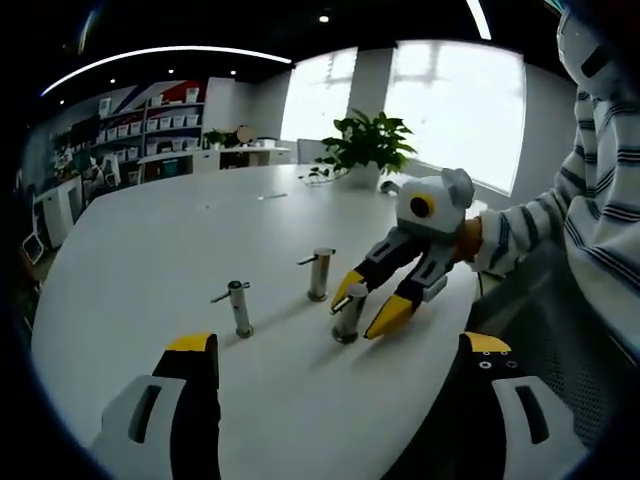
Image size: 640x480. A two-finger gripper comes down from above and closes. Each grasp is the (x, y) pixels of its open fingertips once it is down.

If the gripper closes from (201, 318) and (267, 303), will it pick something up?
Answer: Yes

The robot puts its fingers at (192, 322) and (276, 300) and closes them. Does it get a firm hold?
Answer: Yes

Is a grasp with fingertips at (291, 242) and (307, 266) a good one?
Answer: No

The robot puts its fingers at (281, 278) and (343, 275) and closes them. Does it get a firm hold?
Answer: Yes

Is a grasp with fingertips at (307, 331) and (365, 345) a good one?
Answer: No

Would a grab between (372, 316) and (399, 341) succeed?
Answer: No

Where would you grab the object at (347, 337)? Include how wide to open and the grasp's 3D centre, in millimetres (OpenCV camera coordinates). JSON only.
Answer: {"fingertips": [[338, 302], [361, 326]], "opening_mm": 37, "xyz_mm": [14, 65, 192]}

